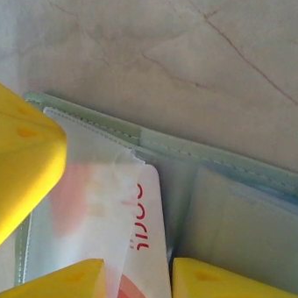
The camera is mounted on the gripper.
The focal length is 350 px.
The up/down offset of the pale card seen at (141,286) from the tool axis, in the gripper's frame, is 0.9 cm down.
